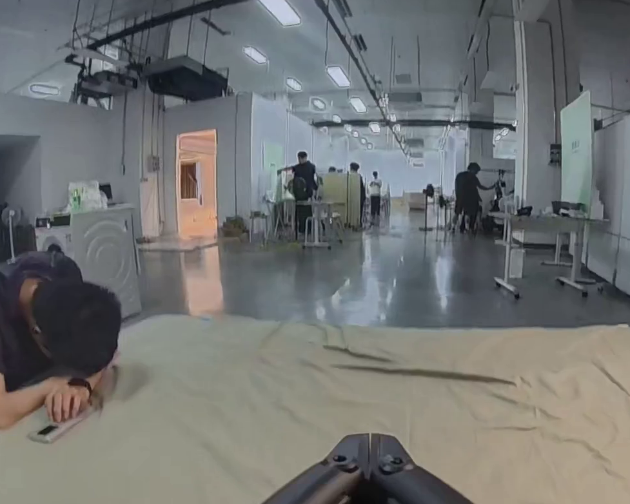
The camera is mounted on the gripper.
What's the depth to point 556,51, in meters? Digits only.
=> 4.776
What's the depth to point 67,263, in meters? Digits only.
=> 0.830
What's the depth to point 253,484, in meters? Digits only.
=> 0.443
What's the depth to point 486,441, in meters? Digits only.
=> 0.491
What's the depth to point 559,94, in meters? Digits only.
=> 4.894
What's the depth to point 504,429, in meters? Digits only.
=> 0.512
